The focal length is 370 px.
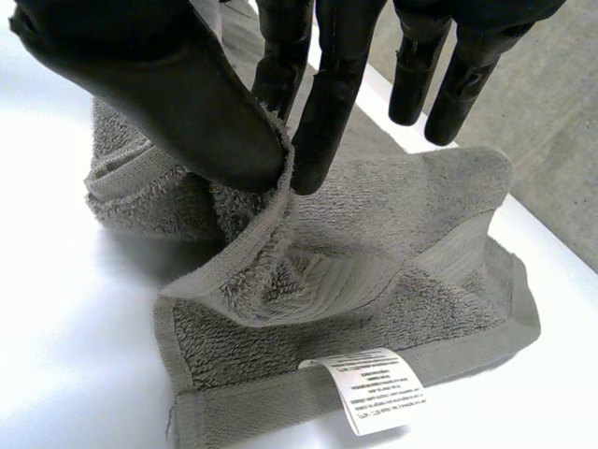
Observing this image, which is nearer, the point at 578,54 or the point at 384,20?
the point at 578,54

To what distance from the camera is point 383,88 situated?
0.752 meters

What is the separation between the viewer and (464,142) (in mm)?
704

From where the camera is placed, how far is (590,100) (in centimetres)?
55.6

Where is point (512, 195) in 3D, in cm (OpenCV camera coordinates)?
(37.9, -4.6, 63.9)

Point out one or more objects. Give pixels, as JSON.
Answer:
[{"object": "label", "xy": [374, 387]}]

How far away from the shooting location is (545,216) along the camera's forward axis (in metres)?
0.601

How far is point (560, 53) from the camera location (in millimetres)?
585

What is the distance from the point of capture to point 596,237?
55.2 centimetres

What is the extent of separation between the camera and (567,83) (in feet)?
1.895

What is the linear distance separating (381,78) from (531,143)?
34.3cm

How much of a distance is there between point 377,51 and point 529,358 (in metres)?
0.757

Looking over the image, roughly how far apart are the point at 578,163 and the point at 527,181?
0.075 metres

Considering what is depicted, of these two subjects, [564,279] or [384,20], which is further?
[384,20]

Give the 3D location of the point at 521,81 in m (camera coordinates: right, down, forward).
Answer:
(0.389, -0.240, 0.627)

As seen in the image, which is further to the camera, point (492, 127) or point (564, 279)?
point (492, 127)

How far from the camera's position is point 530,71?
24.28 inches

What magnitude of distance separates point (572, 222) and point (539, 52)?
0.934 feet
